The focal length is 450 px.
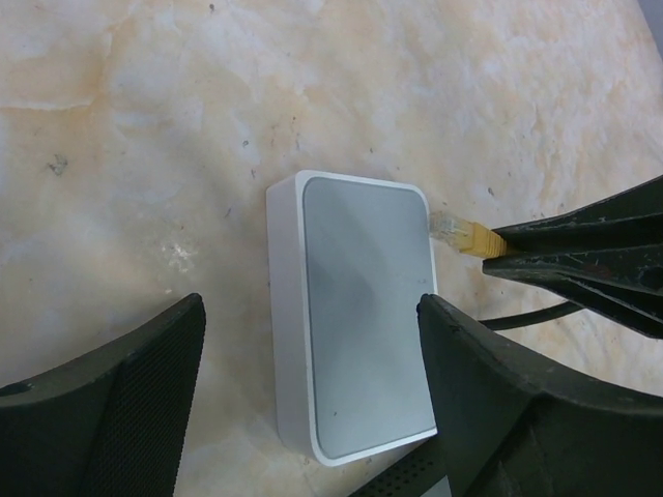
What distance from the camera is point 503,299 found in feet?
0.854

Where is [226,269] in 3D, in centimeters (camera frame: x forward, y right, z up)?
(16.1, -3.8, -0.8)

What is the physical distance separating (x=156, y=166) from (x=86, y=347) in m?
0.063

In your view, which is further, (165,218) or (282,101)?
(282,101)

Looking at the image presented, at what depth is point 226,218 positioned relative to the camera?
0.536 ft

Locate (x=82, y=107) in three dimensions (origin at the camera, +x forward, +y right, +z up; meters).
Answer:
(0.139, -0.080, 0.045)

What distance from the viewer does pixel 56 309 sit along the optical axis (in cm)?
12.7

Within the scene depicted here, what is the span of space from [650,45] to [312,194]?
0.501 meters

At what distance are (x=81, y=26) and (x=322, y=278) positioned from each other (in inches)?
4.57

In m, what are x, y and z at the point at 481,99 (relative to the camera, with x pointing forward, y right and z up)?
(0.275, 0.091, 0.090)

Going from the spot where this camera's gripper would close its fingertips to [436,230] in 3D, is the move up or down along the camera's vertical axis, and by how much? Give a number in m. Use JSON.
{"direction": "up", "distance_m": 0.027}

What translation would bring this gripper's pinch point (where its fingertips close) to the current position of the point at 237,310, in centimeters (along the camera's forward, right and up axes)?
(1.3, -2.8, -0.3)

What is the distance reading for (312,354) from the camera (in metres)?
0.153

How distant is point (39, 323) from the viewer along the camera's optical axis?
0.407 feet

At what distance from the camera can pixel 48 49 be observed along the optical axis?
0.443 feet

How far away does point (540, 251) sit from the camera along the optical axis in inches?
7.82

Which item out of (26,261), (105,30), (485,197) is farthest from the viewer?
(485,197)

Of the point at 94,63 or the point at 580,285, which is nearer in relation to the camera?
the point at 94,63

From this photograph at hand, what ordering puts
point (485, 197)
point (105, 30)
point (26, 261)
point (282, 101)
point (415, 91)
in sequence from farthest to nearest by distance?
point (485, 197) → point (415, 91) → point (282, 101) → point (105, 30) → point (26, 261)

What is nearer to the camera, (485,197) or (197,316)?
(197,316)

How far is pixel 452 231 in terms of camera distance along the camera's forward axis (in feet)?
0.643

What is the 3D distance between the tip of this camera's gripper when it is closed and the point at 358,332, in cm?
2.6

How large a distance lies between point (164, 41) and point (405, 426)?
16.9 cm

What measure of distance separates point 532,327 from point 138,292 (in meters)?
0.229

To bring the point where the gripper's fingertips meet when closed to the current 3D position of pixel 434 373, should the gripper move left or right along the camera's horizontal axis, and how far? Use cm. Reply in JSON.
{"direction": "right", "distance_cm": 3.6}

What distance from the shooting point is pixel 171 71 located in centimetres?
15.8

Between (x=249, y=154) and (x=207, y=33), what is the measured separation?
4.9cm
